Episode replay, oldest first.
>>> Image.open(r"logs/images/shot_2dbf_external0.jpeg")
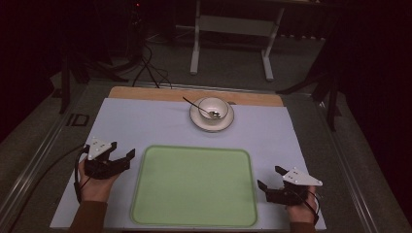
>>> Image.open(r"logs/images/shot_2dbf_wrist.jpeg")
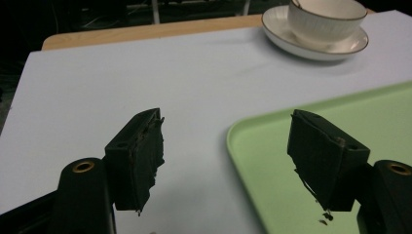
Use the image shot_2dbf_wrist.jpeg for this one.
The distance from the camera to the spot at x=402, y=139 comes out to 24.5 centimeters.
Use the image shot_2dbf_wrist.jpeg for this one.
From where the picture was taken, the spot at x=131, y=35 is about 41.7 centimeters away.
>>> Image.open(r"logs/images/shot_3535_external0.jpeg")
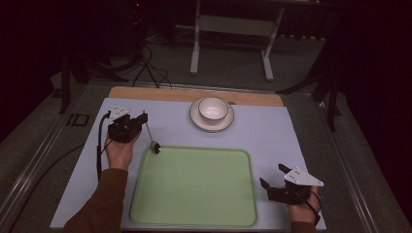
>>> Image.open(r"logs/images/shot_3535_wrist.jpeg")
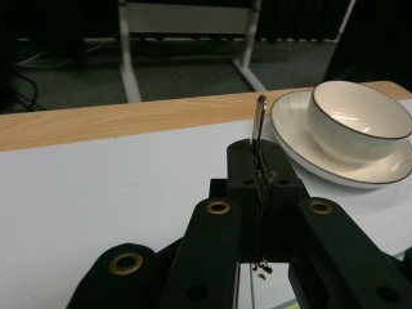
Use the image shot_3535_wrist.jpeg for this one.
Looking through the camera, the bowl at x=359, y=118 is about 34.3 centimeters away.
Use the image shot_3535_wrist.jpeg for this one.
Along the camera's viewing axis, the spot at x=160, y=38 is 209.6 centimeters out.
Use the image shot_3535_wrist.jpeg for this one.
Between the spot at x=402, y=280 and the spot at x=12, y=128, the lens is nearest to the spot at x=402, y=280.
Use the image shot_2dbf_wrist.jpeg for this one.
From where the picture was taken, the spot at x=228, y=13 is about 200.4 centimeters away.
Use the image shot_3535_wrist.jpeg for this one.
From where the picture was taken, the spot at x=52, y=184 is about 27.3 centimeters away.
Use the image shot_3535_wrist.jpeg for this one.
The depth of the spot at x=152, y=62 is 186.0 centimeters.
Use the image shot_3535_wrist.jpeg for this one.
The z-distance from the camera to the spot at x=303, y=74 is 201.8 centimeters.
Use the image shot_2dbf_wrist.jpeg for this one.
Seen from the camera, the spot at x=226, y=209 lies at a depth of 18.4 centimeters.
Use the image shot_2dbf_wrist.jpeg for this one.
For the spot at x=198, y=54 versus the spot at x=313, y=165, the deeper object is the spot at x=198, y=54.
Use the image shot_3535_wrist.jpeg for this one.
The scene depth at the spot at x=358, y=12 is 129.6 centimeters.
